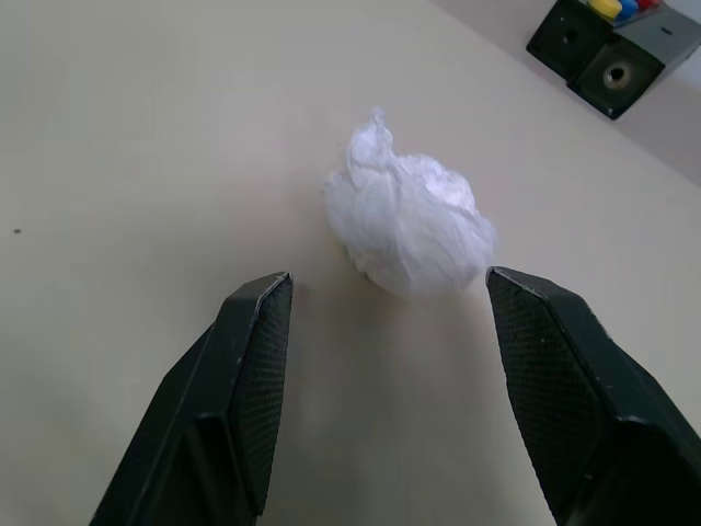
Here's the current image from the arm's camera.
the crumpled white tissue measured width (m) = 0.043
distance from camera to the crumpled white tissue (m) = 0.102
